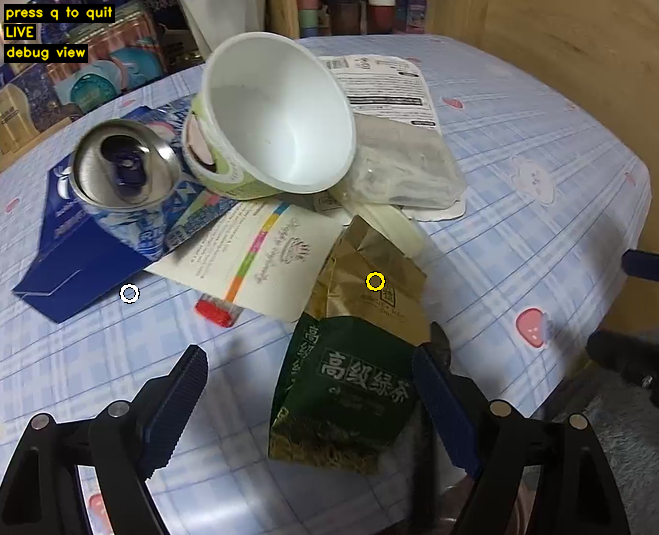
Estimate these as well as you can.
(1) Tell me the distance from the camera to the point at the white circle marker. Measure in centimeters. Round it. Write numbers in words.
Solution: Sixteen centimetres
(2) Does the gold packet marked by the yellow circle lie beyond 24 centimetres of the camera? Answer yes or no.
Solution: No
